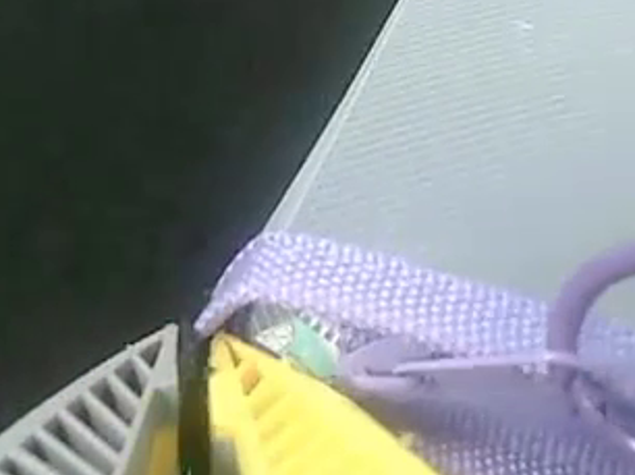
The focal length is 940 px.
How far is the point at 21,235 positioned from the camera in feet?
0.805

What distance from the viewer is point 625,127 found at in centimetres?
21.9

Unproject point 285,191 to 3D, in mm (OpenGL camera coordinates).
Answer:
(-8, 11, -236)

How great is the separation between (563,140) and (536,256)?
0.109 ft

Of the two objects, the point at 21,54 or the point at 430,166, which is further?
the point at 21,54

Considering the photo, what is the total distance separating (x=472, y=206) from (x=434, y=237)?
12 millimetres

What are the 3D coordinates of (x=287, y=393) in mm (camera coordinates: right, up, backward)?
(-4, -20, -123)

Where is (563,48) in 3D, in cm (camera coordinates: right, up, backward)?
(6.0, 4.6, -23.0)

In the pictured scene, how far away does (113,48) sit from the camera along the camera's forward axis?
0.280 meters

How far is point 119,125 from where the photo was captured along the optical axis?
0.862ft

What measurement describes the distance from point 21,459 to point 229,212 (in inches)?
5.66

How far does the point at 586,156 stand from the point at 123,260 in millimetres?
114

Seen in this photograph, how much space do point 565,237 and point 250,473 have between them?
116 mm

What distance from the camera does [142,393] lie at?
0.121 metres

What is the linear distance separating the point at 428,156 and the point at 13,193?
0.377 ft

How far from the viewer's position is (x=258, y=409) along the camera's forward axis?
120 millimetres

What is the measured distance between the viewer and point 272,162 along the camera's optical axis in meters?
0.246

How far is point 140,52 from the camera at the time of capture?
0.278 metres

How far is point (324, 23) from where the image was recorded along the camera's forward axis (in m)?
0.274
